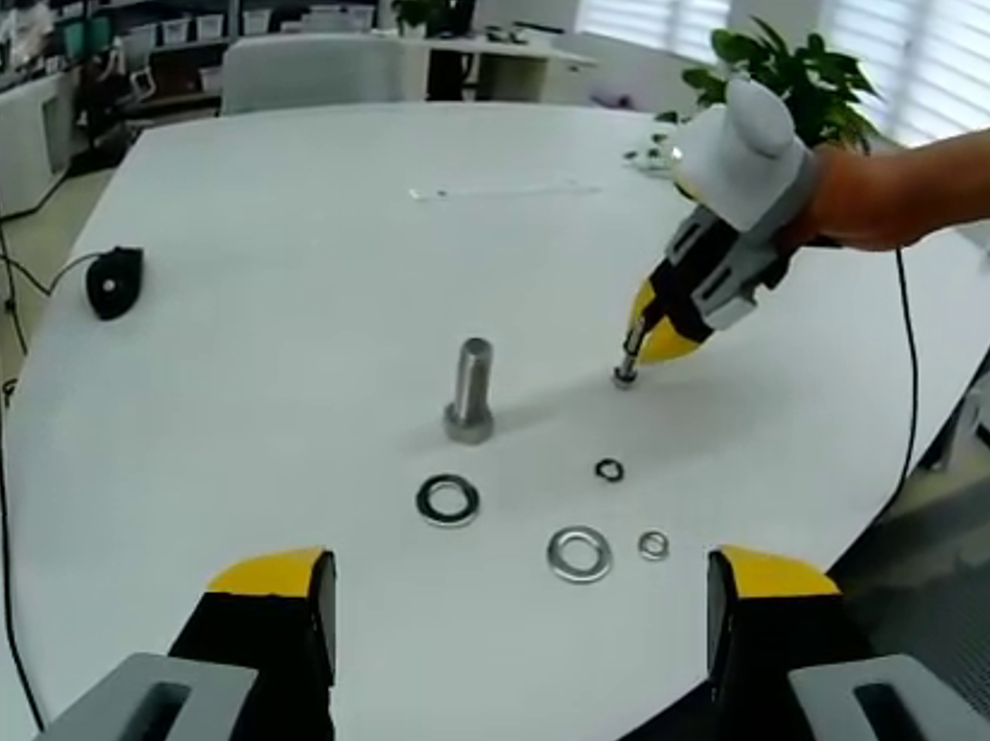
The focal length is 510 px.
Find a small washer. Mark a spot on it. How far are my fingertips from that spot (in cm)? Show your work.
Where the fingertips would meet: at (521, 571), depth ≈ 11.6 cm
Small washer: at (437, 485), depth ≈ 28.9 cm
Ahead = object depth − fingertip depth = 28.9 − 11.6 = 17.3 cm
Right of the fingertips ≈ -4.5 cm
Down from the fingertips ≈ 3.1 cm
Distance = √(ahead² + right² + down²) = √(17.3² + (-4.5)² + 3.1²) = 18.1 cm
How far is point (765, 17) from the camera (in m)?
2.31
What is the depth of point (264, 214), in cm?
55.0
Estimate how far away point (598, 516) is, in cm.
28.6
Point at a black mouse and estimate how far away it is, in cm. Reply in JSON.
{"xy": [116, 269], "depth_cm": 36.9}
